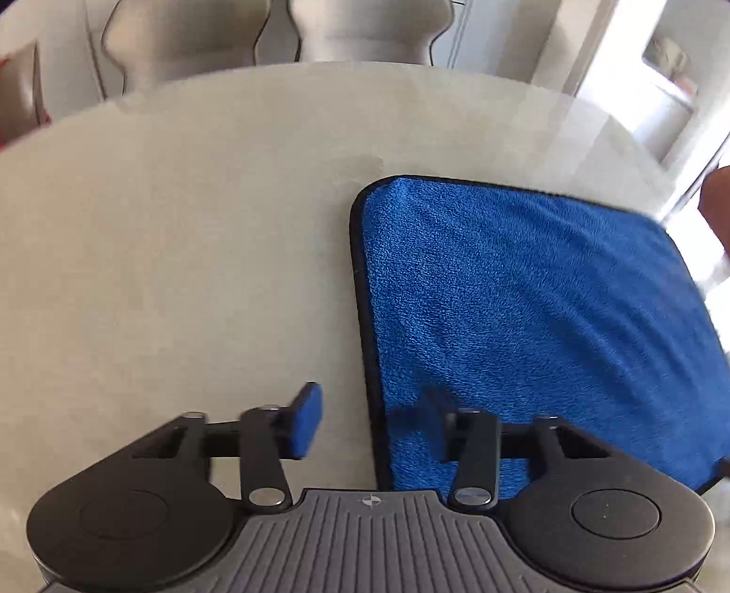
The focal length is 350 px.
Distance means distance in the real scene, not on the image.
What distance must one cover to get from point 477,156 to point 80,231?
0.332 meters

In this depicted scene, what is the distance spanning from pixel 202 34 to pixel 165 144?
69.8 centimetres

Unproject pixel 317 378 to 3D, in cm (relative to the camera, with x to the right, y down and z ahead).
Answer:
(-2.2, 3.9, 16.1)

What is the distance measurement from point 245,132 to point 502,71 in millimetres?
1289

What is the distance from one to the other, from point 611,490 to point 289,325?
15.5cm

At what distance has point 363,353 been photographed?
17.1 cm

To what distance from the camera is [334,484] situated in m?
0.135

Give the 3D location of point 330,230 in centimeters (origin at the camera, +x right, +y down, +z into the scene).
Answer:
(-2.2, -4.1, 21.3)

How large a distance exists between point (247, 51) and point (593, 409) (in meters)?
0.972

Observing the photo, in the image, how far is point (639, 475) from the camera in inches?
1.98

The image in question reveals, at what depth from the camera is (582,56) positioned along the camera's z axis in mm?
839

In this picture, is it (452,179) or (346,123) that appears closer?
(452,179)

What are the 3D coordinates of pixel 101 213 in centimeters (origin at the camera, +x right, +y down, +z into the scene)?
(-20.0, -6.5, 20.5)

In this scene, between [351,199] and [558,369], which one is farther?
[351,199]

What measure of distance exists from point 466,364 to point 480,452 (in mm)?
98

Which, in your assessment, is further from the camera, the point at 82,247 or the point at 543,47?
the point at 543,47

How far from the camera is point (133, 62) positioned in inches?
23.90

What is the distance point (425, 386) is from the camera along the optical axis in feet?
0.537

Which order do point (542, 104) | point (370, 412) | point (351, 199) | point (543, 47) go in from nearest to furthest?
point (370, 412)
point (351, 199)
point (542, 104)
point (543, 47)

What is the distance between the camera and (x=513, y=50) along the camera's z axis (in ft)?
3.321

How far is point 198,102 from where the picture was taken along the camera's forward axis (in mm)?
298

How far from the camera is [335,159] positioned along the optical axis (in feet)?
0.832

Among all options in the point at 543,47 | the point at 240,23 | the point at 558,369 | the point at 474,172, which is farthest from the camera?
the point at 543,47
